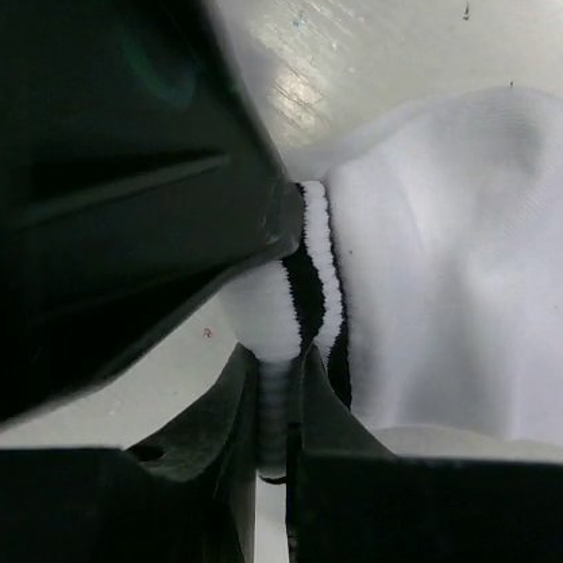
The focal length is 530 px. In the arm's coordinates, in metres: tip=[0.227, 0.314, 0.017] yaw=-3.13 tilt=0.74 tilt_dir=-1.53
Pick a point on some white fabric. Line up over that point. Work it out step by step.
White fabric: at (532, 300)
Where the gripper would land: (281, 351)
Offset right in the picture ≈ 0.072 m
Offset up in the picture ≈ 0.015 m
Picture right, in the arm's axes = (cos(yaw), sin(yaw)) = (cos(-3.13), sin(-3.13)) = (-1.000, -0.012)
Picture up, in the arm's axes = (-sin(yaw), cos(yaw)) = (0.012, -1.000)
Move = offset right × picture right + offset up × picture up = 0.072 × (-1.000, -0.012) + 0.015 × (0.012, -1.000) = (-0.072, -0.016) m
Goal = tip + move = (0.227, 0.314) + (-0.072, -0.016) = (0.155, 0.298) m
Distance to move = √((-0.072)² + (-0.016)²) = 0.074 m
Lined up already (within 0.02 m)? 0.074 ≥ 0.02, so no
